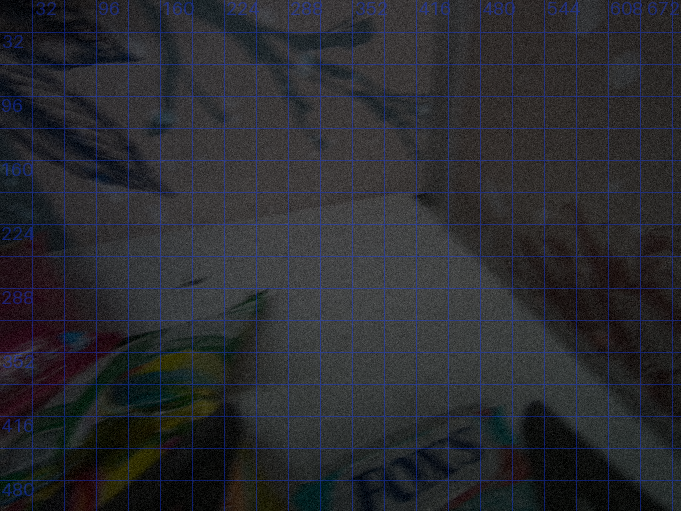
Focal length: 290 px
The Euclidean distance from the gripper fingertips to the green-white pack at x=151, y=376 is 15.0 centimeters.
